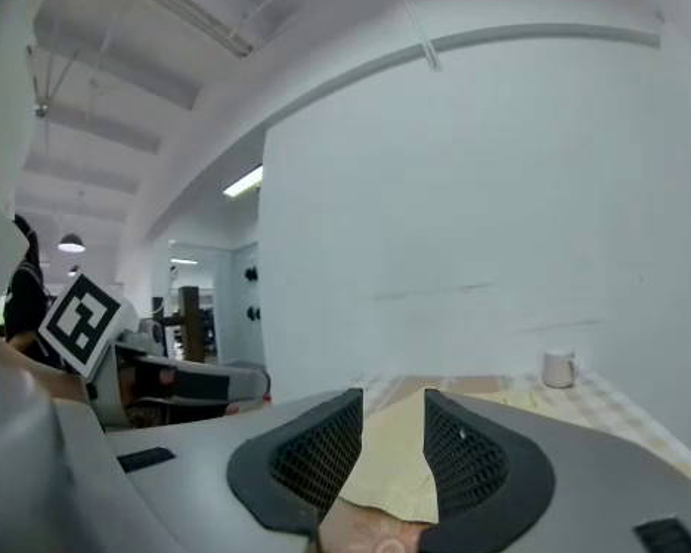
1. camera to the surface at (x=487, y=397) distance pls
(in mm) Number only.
442
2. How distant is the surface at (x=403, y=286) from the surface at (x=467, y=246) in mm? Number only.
249
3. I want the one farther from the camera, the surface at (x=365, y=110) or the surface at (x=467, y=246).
surface at (x=365, y=110)
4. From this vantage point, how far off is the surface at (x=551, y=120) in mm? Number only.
473
